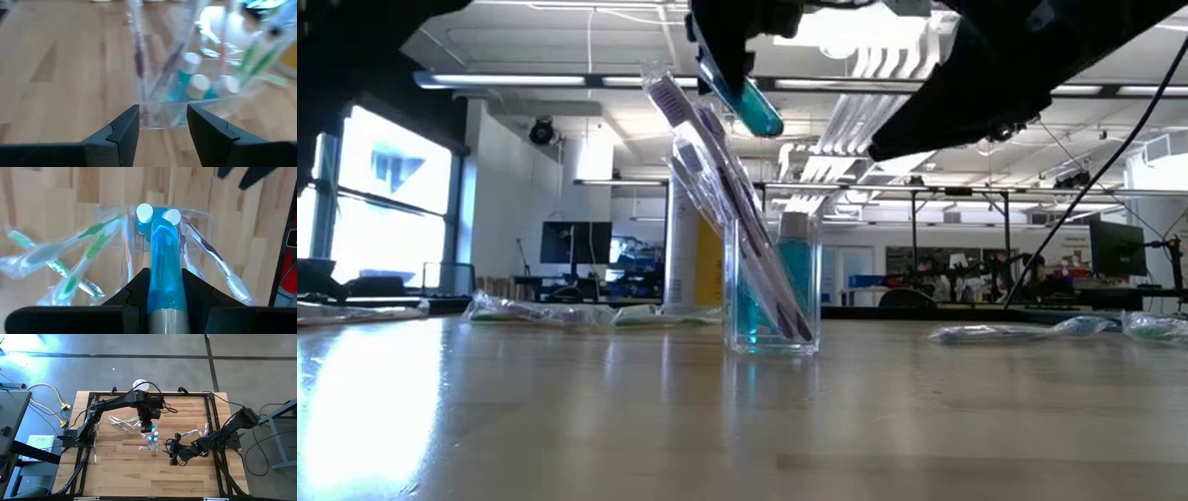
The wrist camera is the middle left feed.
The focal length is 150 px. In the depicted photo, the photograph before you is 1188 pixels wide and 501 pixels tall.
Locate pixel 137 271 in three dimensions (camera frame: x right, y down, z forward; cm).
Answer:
(-2.6, 4.3, 31.7)

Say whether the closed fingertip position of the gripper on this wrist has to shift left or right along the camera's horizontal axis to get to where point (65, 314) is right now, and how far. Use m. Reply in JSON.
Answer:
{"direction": "left", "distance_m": 0.030}

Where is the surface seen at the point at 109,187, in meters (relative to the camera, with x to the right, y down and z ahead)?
(-0.074, -0.119, 0.277)

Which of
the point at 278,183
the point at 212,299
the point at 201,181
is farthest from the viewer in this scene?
the point at 278,183

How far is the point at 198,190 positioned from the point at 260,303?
1.140 feet

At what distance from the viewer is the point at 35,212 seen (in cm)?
25.9

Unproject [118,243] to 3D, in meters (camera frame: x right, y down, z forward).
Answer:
(-0.062, -0.017, 0.298)

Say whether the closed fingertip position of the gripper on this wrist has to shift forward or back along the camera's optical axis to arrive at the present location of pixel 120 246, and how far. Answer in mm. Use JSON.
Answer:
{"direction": "forward", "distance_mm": 191}

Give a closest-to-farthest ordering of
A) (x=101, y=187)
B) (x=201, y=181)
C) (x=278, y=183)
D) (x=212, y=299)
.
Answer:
(x=212, y=299)
(x=101, y=187)
(x=201, y=181)
(x=278, y=183)

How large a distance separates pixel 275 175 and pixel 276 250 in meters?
0.18

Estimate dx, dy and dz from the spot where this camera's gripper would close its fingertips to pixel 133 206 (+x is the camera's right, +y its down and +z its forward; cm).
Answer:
(-4.2, -10.7, 18.0)

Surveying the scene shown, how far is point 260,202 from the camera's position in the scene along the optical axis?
0.35 m

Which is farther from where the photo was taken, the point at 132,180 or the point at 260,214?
the point at 260,214

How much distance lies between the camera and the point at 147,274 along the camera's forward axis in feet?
0.31

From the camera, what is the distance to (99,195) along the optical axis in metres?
0.28

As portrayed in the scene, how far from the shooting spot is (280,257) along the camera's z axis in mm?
389

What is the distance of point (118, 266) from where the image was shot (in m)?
0.31

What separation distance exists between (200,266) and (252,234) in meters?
0.15

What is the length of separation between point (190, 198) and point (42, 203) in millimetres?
278

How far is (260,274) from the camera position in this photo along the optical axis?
0.39m

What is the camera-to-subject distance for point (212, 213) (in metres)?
0.33

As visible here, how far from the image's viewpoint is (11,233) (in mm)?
255

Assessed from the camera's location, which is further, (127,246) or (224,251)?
(224,251)

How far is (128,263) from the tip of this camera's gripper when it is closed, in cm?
20.7

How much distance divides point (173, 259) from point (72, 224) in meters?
0.24

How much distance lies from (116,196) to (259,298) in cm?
44.2

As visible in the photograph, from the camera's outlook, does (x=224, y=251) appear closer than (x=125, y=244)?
No
